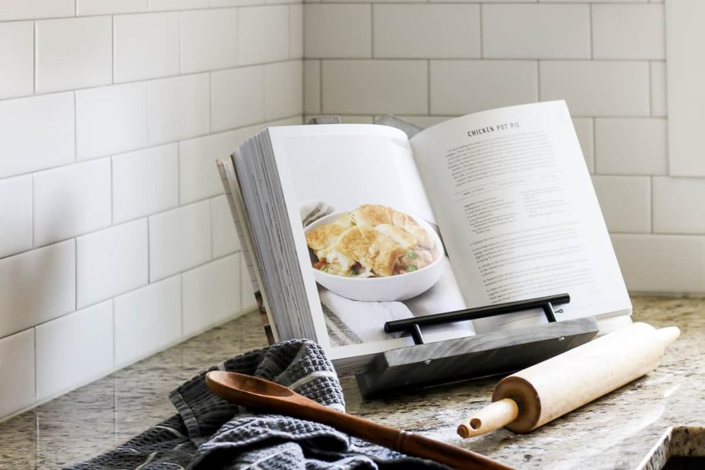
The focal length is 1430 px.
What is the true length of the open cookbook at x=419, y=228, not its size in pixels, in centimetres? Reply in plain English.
Approximately 40cm.

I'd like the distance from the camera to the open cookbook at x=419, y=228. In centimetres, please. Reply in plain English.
Looks like 159cm.

